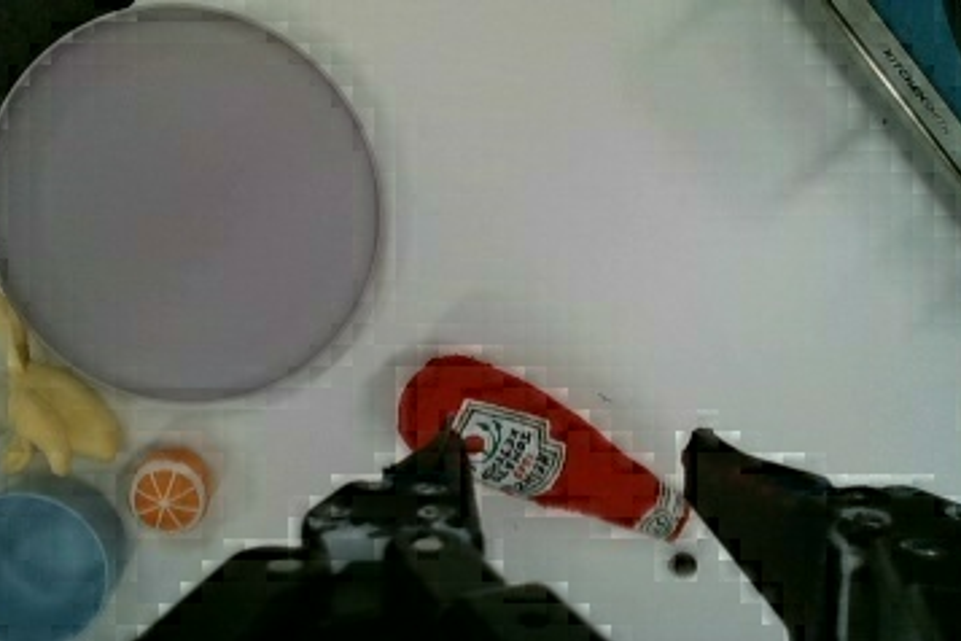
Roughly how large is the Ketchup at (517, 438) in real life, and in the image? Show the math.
Physical span: about 19.7 cm
Endpoints: (406, 383), (686, 522)
Apparent span = sqrt((686 - 406)^2 + (522 - 383)^2) = 313 px
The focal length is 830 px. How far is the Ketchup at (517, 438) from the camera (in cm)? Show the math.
Distance = focal length * physical span / apparent span = 830 * 19.7 / 313 = 52.2 cm
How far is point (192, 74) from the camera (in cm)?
51.6
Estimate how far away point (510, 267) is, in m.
0.529
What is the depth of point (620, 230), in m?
0.530
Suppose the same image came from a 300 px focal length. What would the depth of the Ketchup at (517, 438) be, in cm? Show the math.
Distance = focal length * physical span / apparent span = 300 * 19.7 / 313 = 18.9 cm
